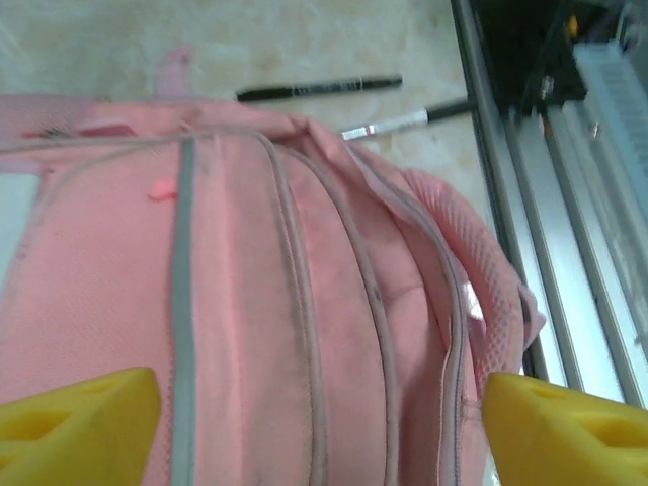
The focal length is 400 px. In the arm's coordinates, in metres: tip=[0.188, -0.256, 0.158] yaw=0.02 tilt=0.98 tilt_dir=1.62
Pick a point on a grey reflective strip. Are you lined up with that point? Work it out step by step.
Grey reflective strip: at (183, 444)
Going straight down, the gripper lands at: (331, 439)
Error right in the image ≈ -0.056 m
Error up in the image ≈ -0.008 m
Image right, in the arm's axes = (cos(yaw), sin(yaw)) = (cos(0.02), sin(0.02)) = (1.000, 0.020)
Image up, in the arm's axes = (-sin(yaw), cos(yaw)) = (-0.020, 1.000)
Move = error right × image right + error up × image up = -0.056 × (1.000, 0.020) + (-0.008) × (-0.020, 1.000) = (-0.056, -0.009) m
Target = tip + move = (0.188, -0.256) + (-0.056, -0.009) = (0.132, -0.265) m
Length of the move = √((-0.056)² + (-0.009)²) = 0.057 m
Lined up (within 0.02 m)? 0.057 ≥ 0.02, so no
